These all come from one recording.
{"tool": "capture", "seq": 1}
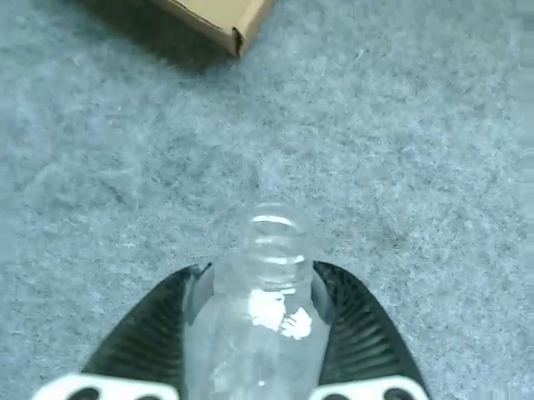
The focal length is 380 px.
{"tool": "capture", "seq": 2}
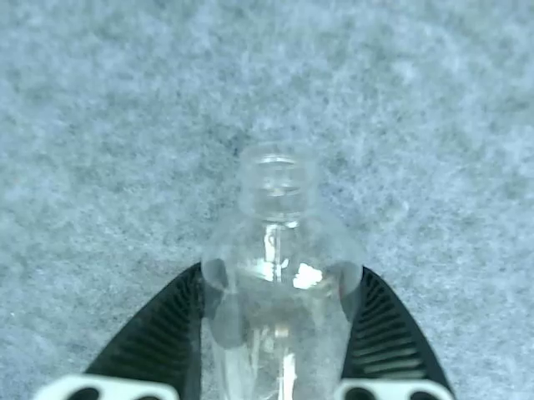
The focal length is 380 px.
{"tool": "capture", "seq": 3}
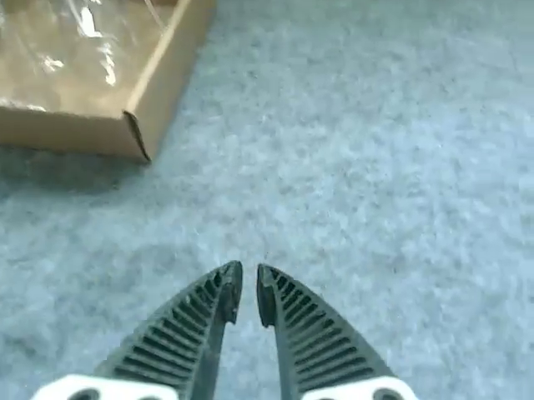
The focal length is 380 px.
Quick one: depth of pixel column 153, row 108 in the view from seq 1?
roughly 21.2 centimetres
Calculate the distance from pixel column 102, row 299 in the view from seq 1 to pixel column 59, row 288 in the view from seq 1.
roughly 2.5 centimetres
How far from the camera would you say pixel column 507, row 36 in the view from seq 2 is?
roughly 9.0 centimetres
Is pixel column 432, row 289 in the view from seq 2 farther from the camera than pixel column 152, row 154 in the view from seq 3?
nope
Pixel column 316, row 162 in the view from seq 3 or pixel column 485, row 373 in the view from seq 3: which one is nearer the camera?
pixel column 485, row 373 in the view from seq 3
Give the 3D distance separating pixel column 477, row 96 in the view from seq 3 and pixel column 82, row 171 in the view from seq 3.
roughly 23.5 centimetres
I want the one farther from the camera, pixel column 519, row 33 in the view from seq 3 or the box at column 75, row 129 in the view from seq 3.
pixel column 519, row 33 in the view from seq 3
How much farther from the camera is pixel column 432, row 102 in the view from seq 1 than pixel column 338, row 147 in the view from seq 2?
12.0 centimetres
